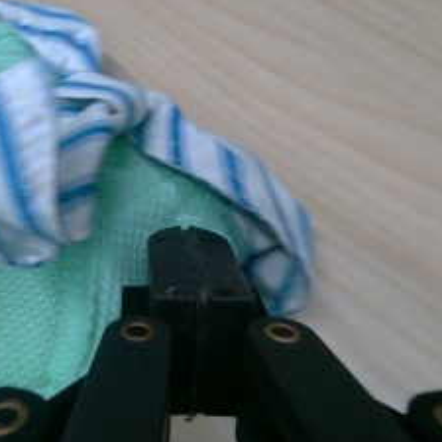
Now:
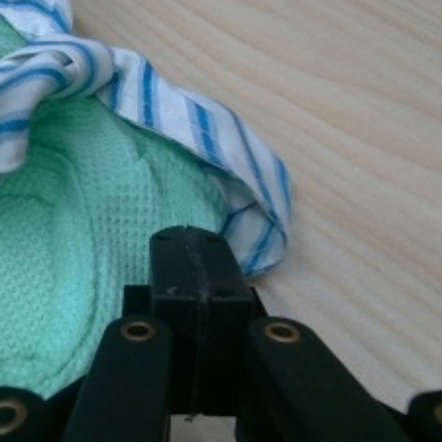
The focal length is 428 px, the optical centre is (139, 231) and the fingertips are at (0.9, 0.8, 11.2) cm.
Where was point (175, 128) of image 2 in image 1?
[204, 168]
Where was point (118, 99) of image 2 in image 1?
[146, 138]
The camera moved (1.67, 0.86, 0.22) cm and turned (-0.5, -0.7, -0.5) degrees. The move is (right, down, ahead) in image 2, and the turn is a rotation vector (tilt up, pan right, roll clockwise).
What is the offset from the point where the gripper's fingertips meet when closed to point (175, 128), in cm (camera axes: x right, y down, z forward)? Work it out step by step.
Match in image 1: (204, 168)
Lens distortion: small
With the camera's turn undone = (204, 168) rotated by (0.5, 0.7, 0.5) degrees = (210, 165)
Shift in y = 165 - 128 = 37 px
Pixels from centre = 165 - 231 = -66 px
Depth = (focal length * move down - pixels from centre * move ahead) / shift = (428 * 0.86 - (-66) * 0.22) / 37 = (368.08 - (-14.52)) / 37 = 382.6 / 37 = 10.3 cm
Right of the camera = (x - centre x) * depth / focal length = (175 - 139) * 10.3 / 428 = 0.9 cm
Down from the camera = (y - centre y) * depth / focal length = (128 - 231) * 10.3 / 428 = -2.5 cm
From the fingertips = (right, down, depth) - fingertips = (0.9, -2.5, 10.3) - (0.9, 0.8, 11.2) = (0.0, -3.3, -0.9) cm
Would the fingertips close on that exact spot? no
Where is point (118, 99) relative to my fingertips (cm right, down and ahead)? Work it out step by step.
Match in image 1: (146, 138)
Lens distortion: small
With the camera's turn undone = (146, 138) rotated by (0.5, 0.7, 0.5) degrees = (152, 134)
Shift in y = 134 - 99 = 35 px
Pixels from centre = 134 - 231 = -97 px
Depth = (focal length * move down - pixels from centre * move ahead) / shift = (428 * 0.86 - (-97) * 0.22) / 35 = (368.08 - (-21.34)) / 35 = 389.42 / 35 = 11.1 cm
Right of the camera = (x - centre x) * depth / focal length = (118 - 139) * 11.1 / 428 = -0.5 cm
Down from the camera = (y - centre y) * depth / focal length = (99 - 231) * 11.1 / 428 = -3.4 cm
From the fingertips = (right, down, depth) - fingertips = (-0.5, -3.4, 11.1) - (0.9, 0.8, 11.2) = (-1.4, -4.2, -0.1) cm
Would the fingertips close on that exact spot? no
